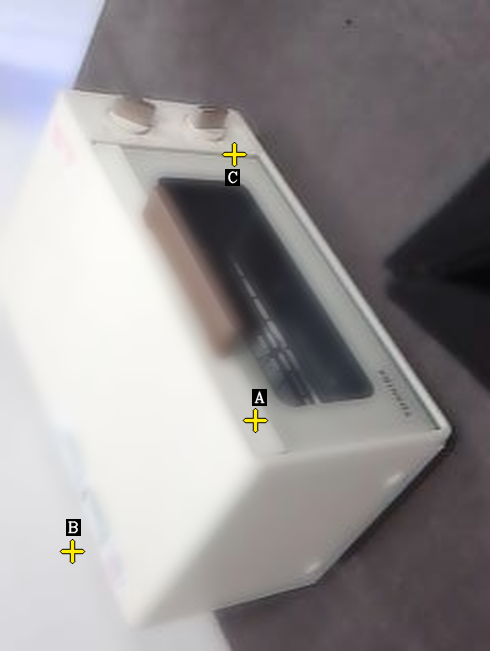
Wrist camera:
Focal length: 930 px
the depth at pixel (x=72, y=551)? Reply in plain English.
The camera is separated from pixel (x=72, y=551) by 0.888 m.
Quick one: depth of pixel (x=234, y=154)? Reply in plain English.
The camera depth at pixel (x=234, y=154) is 0.776 m.
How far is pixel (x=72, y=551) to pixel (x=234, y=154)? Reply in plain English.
As the crow flies, pixel (x=72, y=551) to pixel (x=234, y=154) is 0.405 m.
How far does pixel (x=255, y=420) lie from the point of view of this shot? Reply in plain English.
The distance between the lens and pixel (x=255, y=420) is 0.566 m.
